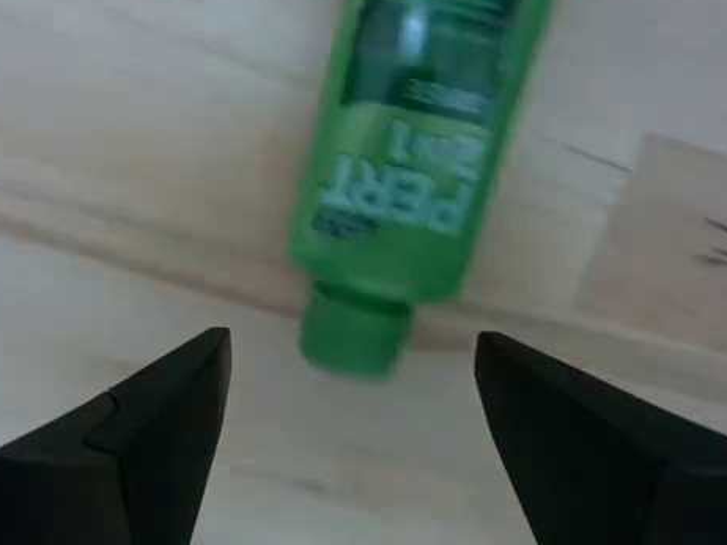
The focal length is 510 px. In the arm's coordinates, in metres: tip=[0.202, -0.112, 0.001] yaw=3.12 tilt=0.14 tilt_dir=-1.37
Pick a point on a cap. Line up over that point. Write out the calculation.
Cap: at (356, 325)
Spot straight below the gripper: (356, 350)
Error right in the image ≈ 0.000 m
Error up in the image ≈ 0.007 m
Image right, in the arm's axes = (cos(yaw), sin(yaw)) = (cos(3.12), sin(3.12)) = (-1.000, 0.022)
Image up, in the arm's axes = (-sin(yaw), cos(yaw)) = (-0.022, -1.000)
Move = error right × image right + error up × image up = 0.000 × (-1.000, 0.022) + 0.007 × (-0.022, -1.000) = (0.000, -0.007) m
New position = tip + move = (0.202, -0.112) + (0.000, -0.007) = (0.202, -0.119) m
Distance to move = √(0.000² + (-0.007)²) = 0.007 m
Lined up to begin with (within 0.02 m)? 0.007 < 0.02, so yes
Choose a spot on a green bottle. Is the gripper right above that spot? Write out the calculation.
Green bottle: at (439, 33)
Spot straight below the gripper: (356, 350)
Error right in the image ≈ 0.012 m
Error up in the image ≈ 0.061 m
Image right, in the arm's axes = (cos(yaw), sin(yaw)) = (cos(3.12), sin(3.12)) = (-1.000, 0.022)
Image up, in the arm's axes = (-sin(yaw), cos(yaw)) = (-0.022, -1.000)
Move = error right × image right + error up × image up = 0.012 × (-1.000, 0.022) + 0.061 × (-0.022, -1.000) = (-0.013, -0.061) m
New position = tip + move = (0.202, -0.112) + (-0.013, -0.061) = (0.189, -0.173) m
Distance to move = √((-0.013)² + (-0.061)²) = 0.062 m
Lined up (within 0.02 m)? 0.062 ≥ 0.02, so no
